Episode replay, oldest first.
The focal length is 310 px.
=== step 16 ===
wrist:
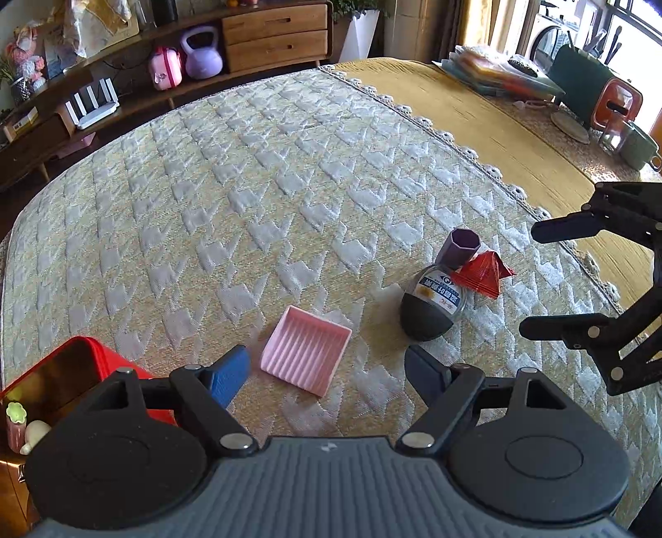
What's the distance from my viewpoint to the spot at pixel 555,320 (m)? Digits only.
0.138

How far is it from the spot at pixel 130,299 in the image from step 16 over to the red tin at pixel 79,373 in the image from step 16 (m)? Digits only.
0.080

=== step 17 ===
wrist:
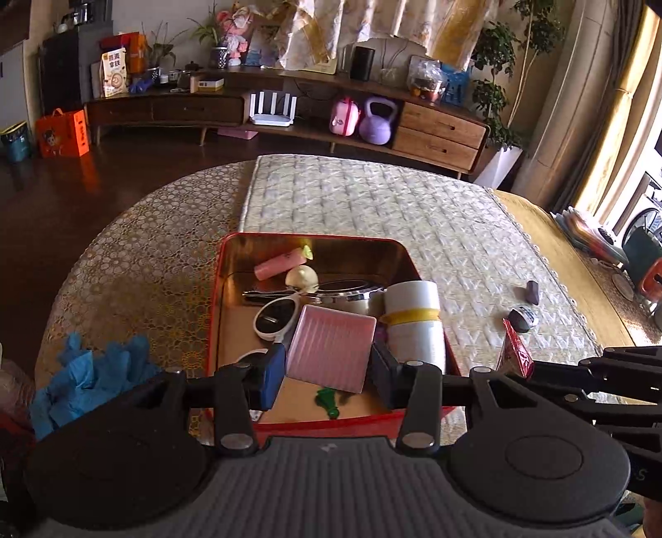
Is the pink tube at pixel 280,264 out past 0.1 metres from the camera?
Yes

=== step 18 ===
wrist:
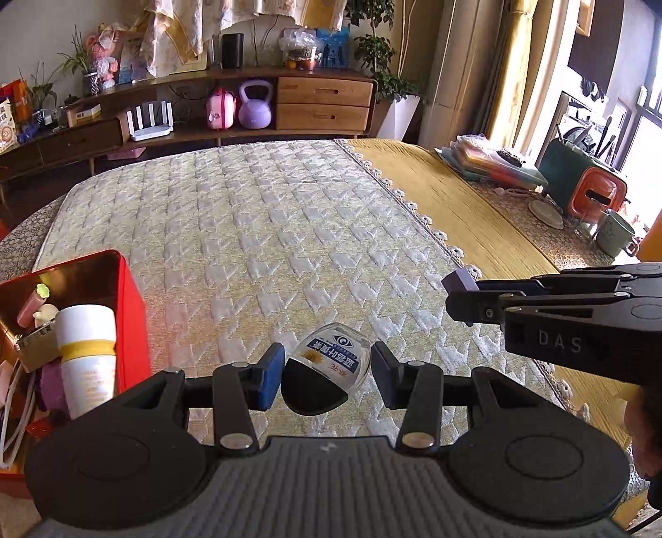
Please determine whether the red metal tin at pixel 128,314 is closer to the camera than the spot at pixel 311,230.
Yes

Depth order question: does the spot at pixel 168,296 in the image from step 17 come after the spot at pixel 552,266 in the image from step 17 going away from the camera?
No

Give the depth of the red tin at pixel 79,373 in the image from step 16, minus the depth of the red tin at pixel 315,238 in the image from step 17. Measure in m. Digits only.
-0.169

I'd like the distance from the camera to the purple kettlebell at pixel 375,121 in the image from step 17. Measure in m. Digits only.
1.514

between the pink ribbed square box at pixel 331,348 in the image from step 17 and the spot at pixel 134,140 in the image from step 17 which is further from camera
spot at pixel 134,140 in the image from step 17

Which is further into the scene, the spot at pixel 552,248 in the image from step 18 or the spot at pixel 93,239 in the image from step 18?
spot at pixel 552,248 in the image from step 18

